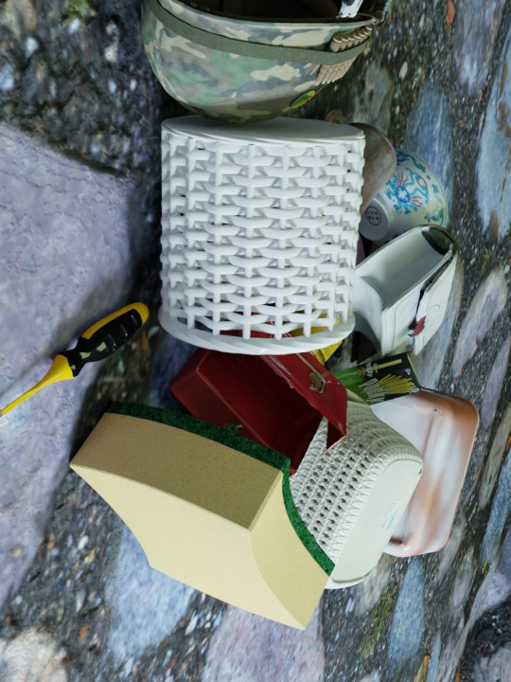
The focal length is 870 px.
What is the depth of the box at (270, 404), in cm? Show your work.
Edges: (196, 350), (344, 437)
True size parallel to the image plane ≈ 18.0 cm
Size in pixels = sqrt((344 - 196)^2 + (437 - 350)^2) = 172 px
Depth = focal length * true size / size in pixels = 870 * 18.0 / 172 = 91.0 cm
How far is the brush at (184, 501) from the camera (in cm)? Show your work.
Edges: (73, 456), (329, 578)
True size parallel to the image plane ≈ 27.6 cm
Size in pixels = sqrt((329 - 73)^2 + (578 - 456)^2) = 284 px
Depth = focal length * true size / size in pixels = 870 * 27.6 / 284 = 84.5 cm
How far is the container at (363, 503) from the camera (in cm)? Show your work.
Edges: (410, 441), (326, 587)
True size parallel to the image plane ≈ 22.1 cm
Size in pixels = sqrt((410 - 326)^2 + (587 - 441)^2) = 168 px
Depth = focal length * true size / size in pixels = 870 * 22.1 / 168 = 114.4 cm
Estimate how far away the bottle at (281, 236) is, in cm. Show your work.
Edges: (273, 165), (283, 306)
True size parallel to the image plane ≈ 16.3 cm
Size in pixels = sqrt((283 - 273)^2 + (306 - 165)^2) = 141 px
Depth = focal length * true size / size in pixels = 870 * 16.3 / 141 = 100.6 cm
